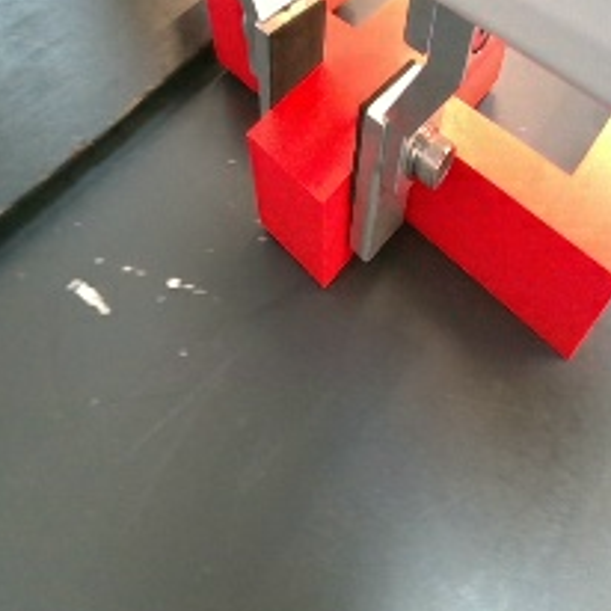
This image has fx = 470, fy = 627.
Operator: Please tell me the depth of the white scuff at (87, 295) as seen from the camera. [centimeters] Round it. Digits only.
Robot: 15
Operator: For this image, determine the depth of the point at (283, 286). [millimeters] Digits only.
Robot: 147
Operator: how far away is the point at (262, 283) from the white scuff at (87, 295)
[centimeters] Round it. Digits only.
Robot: 6
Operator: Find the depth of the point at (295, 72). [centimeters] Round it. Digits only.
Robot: 15
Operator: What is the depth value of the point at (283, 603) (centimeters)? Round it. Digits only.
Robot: 11
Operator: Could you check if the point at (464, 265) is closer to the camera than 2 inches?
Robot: no
